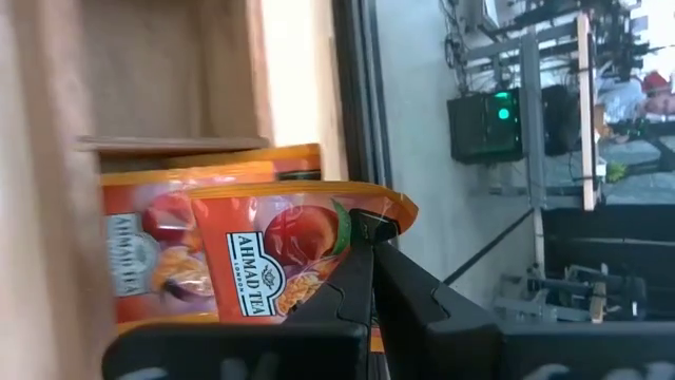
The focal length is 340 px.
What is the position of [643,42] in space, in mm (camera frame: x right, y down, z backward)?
(2181, -1059, -2429)

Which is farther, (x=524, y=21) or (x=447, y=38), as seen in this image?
(x=524, y=21)

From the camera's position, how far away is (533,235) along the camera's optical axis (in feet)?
13.985

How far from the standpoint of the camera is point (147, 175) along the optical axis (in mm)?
127

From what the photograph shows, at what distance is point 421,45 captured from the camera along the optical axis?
216.3 centimetres

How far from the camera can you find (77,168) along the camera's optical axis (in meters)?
0.100

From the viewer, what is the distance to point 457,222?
2542 millimetres

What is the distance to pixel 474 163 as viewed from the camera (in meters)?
2.503

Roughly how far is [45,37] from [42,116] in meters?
0.036

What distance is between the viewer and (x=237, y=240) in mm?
117

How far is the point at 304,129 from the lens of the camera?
23.7 centimetres

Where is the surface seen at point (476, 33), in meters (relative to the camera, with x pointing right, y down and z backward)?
(1.110, -1.270, -2.744)

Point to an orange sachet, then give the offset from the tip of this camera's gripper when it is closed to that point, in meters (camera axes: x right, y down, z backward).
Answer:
(275, 259), offset (-0.032, 0.005, -0.008)

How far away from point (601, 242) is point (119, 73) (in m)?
4.707

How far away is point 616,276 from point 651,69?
184.2 centimetres

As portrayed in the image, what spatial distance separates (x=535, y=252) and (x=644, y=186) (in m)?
1.329

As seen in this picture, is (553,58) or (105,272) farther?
(553,58)

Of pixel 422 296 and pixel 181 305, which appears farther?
pixel 181 305
